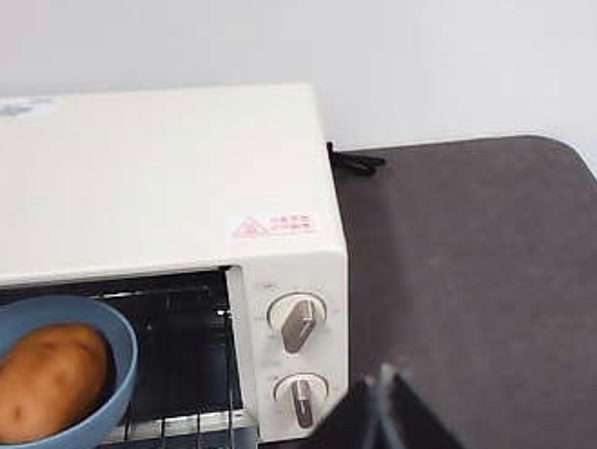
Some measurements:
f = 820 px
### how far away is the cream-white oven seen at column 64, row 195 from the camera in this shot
About 21.0 in from the camera.

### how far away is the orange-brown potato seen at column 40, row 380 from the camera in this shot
About 20.3 in from the camera.

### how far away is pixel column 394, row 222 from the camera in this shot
About 32.9 in from the camera.

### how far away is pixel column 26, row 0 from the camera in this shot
About 31.2 in from the camera.

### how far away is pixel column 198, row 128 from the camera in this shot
About 23.4 in from the camera.

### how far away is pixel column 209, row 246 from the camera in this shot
About 19.3 in from the camera.

